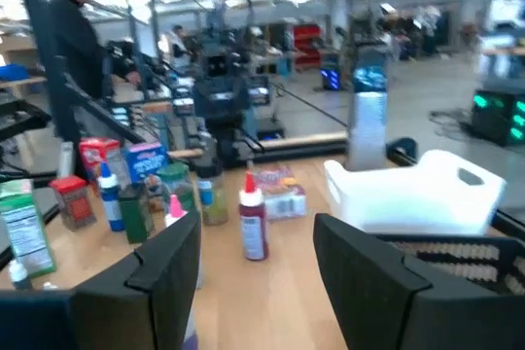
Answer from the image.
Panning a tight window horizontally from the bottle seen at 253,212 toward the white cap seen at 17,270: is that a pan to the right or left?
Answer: Left.
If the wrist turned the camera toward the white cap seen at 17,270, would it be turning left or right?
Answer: Left.
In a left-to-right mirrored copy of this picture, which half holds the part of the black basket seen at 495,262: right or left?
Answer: Left.
